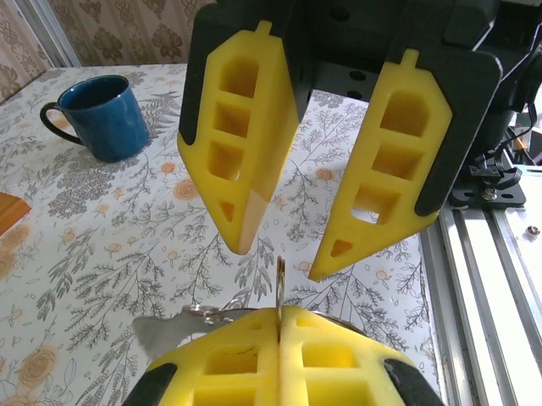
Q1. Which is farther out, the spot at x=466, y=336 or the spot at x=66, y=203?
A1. spot at x=66, y=203

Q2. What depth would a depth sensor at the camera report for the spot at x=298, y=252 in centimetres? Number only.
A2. 32.0

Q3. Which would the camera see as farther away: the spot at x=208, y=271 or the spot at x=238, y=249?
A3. spot at x=208, y=271

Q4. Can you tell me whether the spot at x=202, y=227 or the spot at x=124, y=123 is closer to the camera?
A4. spot at x=202, y=227

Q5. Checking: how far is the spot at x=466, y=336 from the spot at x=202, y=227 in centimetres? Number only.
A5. 25.9

